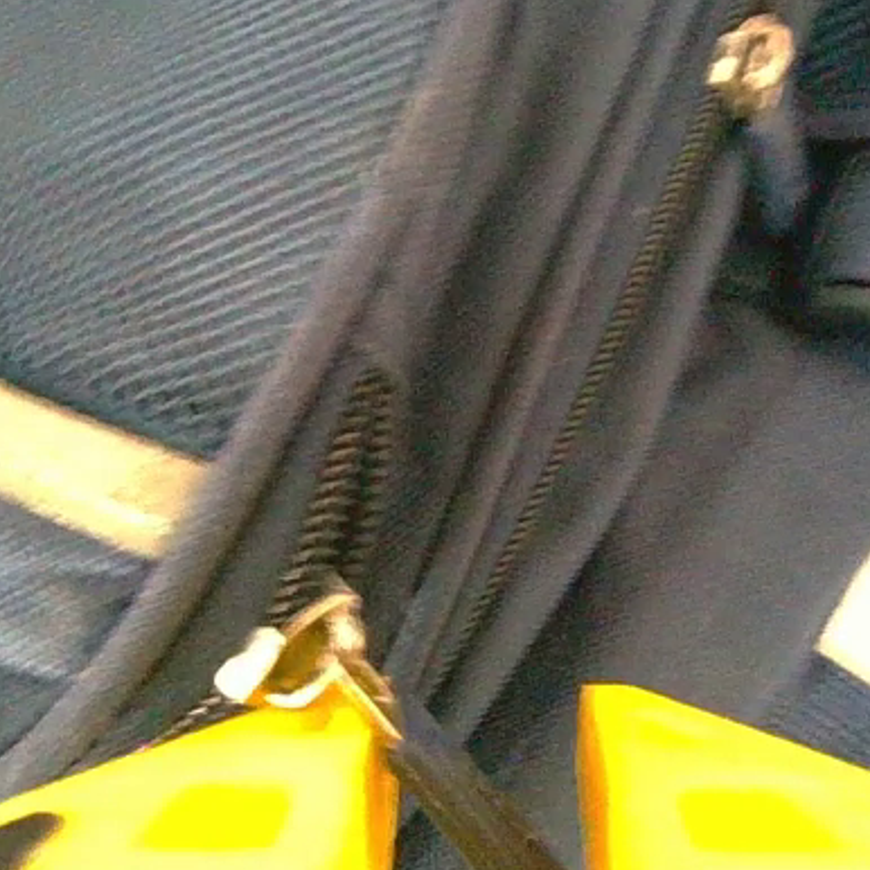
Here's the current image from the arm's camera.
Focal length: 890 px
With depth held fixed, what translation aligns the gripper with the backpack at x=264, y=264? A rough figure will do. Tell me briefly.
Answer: 23 millimetres to the left and 45 millimetres up, roughly.
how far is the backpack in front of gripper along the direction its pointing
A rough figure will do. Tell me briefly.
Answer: About 17 millimetres, forward only.
